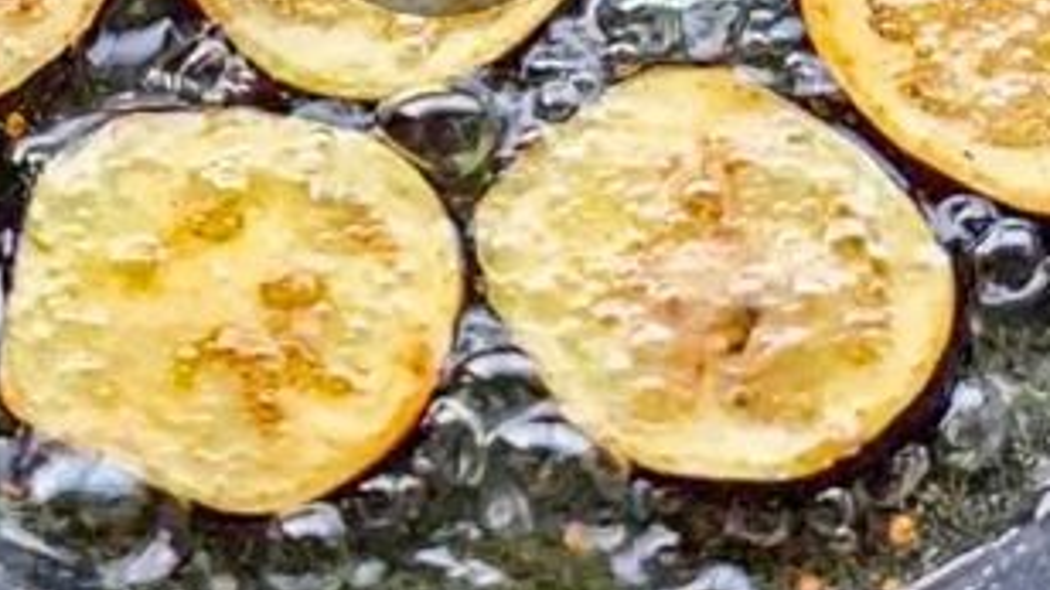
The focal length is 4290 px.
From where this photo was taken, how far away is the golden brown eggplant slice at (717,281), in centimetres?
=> 74.7
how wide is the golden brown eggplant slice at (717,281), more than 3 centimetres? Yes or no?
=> yes
